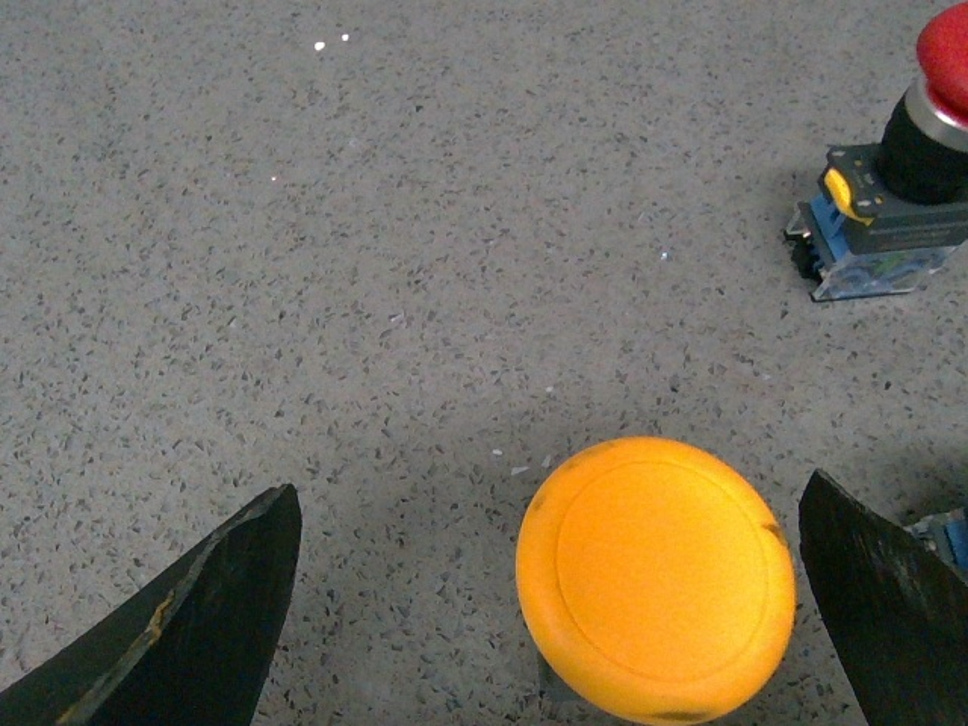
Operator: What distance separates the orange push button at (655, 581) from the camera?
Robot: approximately 3.1 inches
